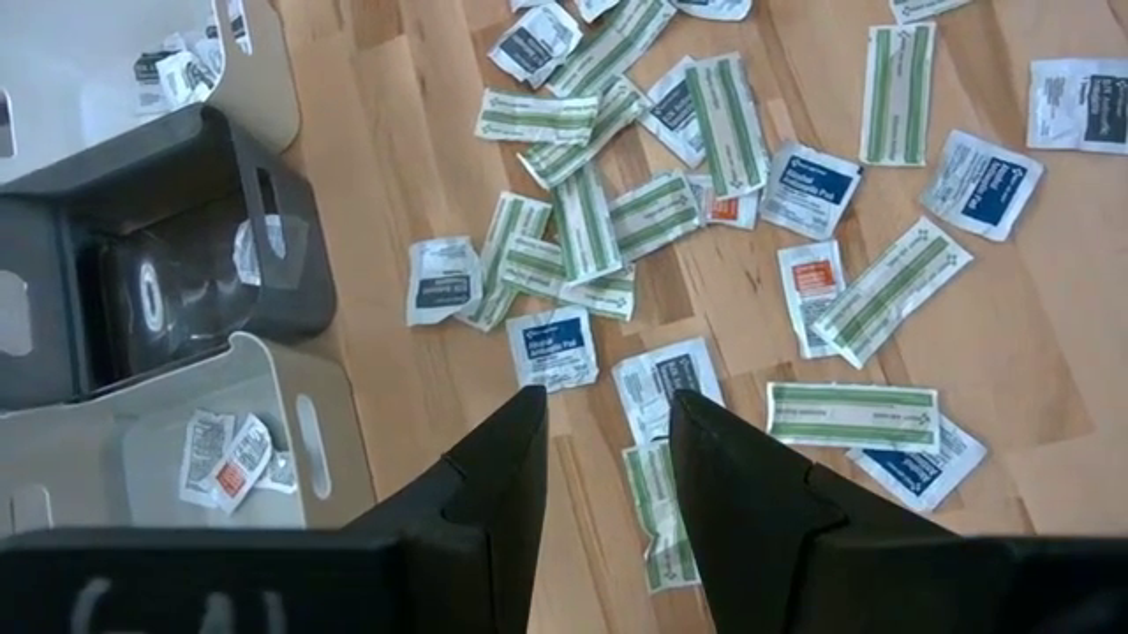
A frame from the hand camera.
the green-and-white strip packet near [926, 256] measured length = 3 inches.
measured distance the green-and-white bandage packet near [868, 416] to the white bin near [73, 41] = 23 inches.
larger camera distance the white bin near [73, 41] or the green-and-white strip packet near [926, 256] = The white bin.
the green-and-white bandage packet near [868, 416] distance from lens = 12 inches.
